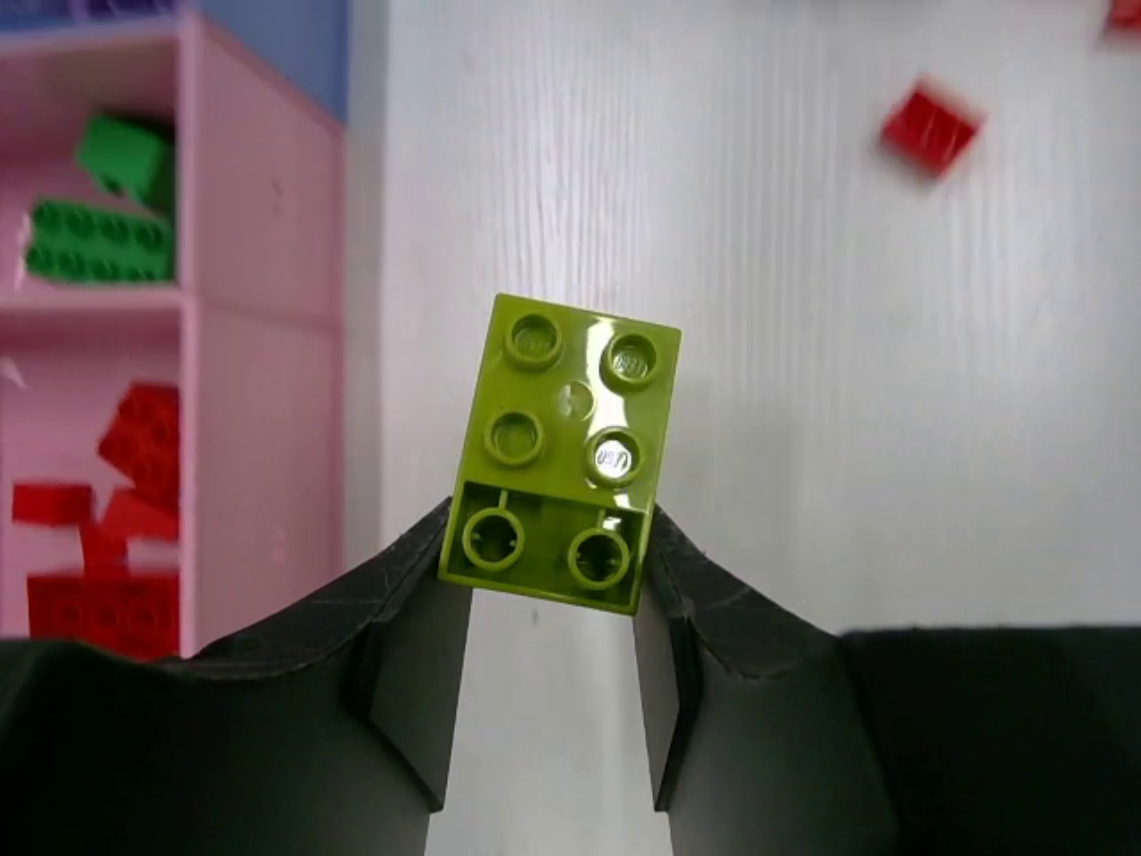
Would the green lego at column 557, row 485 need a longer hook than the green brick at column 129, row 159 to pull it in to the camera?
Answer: no
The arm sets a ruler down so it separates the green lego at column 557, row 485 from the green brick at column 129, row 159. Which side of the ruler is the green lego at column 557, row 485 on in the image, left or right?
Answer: right
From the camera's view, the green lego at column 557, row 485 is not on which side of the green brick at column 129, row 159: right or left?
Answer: left
